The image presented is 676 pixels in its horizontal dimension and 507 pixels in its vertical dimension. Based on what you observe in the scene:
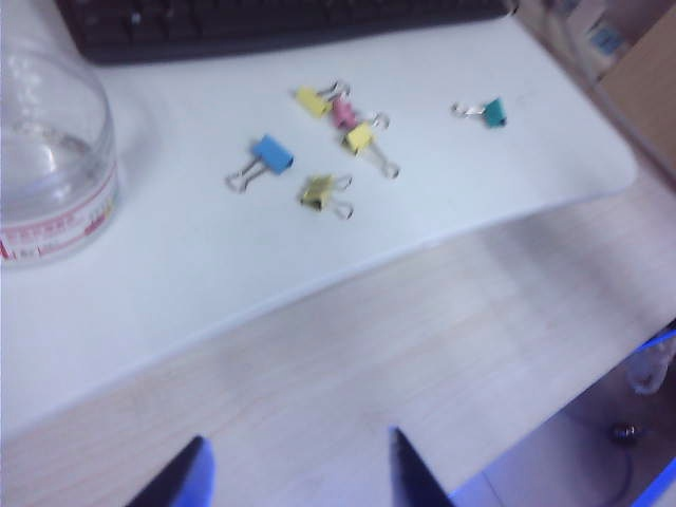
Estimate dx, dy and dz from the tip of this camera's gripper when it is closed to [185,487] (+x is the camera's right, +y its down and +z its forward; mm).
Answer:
(-18, 2, -13)

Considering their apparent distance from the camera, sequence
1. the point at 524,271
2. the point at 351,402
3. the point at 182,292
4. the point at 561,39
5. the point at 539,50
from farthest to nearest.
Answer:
the point at 561,39 → the point at 539,50 → the point at 524,271 → the point at 351,402 → the point at 182,292

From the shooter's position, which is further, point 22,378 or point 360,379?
point 360,379

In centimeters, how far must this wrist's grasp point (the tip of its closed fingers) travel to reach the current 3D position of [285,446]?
20.7

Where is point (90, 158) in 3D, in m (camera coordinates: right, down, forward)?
(-0.118, -0.044, 0.222)

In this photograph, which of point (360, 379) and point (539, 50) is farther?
point (539, 50)

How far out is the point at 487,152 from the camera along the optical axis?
1.379ft

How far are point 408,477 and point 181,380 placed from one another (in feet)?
0.761

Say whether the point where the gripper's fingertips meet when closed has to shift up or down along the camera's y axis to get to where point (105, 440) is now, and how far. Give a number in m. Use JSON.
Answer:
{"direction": "down", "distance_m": 0.061}

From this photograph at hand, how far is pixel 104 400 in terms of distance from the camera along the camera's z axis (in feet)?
0.867

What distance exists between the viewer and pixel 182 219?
0.289m

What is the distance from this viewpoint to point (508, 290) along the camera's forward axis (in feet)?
1.369

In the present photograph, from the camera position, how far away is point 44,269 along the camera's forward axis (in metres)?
0.248

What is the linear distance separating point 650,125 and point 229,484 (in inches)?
24.81

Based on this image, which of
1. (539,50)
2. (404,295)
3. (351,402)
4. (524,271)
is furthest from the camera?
(539,50)

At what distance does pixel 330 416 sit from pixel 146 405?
109mm

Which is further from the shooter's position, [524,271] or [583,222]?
[583,222]

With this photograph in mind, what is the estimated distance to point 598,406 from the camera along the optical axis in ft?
4.026

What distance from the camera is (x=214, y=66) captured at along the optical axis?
357 millimetres

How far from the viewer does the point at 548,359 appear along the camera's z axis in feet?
1.298

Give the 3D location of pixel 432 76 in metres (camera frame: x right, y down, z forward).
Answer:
(0.079, -0.165, 0.446)

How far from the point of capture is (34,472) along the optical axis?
238 mm

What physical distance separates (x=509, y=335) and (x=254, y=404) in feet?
0.709

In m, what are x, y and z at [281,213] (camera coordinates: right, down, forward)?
(-0.043, -0.027, 0.316)

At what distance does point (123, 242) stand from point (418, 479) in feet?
0.784

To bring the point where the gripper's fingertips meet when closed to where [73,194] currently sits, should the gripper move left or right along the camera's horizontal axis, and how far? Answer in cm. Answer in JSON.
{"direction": "left", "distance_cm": 11.6}

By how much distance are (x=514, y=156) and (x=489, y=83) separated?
90mm
